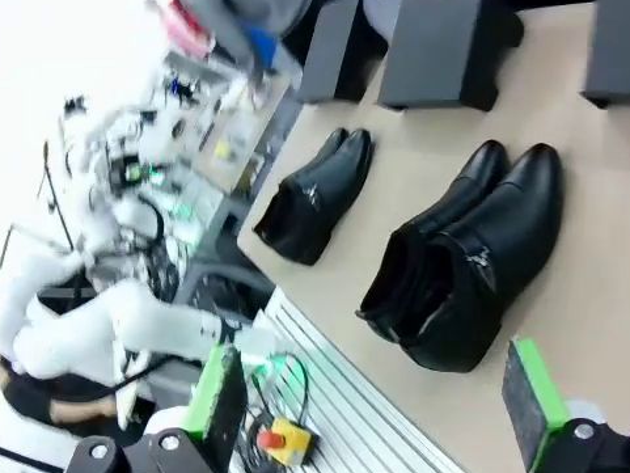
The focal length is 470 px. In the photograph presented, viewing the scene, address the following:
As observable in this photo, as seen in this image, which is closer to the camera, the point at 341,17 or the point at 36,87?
the point at 341,17

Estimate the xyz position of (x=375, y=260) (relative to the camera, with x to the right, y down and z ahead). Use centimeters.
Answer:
(9.1, 3.6, 71.5)

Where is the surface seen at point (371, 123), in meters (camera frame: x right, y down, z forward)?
(0.108, -0.220, 0.902)

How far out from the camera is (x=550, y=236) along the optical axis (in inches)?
17.77

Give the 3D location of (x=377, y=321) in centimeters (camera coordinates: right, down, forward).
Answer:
(6.8, 9.3, 50.8)

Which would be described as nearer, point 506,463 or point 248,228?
point 506,463

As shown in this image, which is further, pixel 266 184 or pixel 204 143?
pixel 204 143

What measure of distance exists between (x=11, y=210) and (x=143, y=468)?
5406 millimetres

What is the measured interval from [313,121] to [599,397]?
37.39 inches

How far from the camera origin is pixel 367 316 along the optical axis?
509 mm

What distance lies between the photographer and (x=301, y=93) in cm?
109.3

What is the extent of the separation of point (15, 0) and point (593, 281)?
532.7cm

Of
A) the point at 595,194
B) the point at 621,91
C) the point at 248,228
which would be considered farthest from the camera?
the point at 248,228

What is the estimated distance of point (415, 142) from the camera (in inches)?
29.42

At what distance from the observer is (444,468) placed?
61.2 cm

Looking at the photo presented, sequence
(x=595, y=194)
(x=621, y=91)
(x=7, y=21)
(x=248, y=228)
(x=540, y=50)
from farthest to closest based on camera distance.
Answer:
(x=7, y=21) > (x=248, y=228) > (x=540, y=50) > (x=595, y=194) > (x=621, y=91)

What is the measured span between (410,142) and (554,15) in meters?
0.313

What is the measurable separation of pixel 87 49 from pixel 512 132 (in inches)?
191.47

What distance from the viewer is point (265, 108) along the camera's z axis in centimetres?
211.6

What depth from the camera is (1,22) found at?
3753 millimetres

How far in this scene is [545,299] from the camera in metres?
0.440

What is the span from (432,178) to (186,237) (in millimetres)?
1747

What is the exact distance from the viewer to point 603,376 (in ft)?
1.159
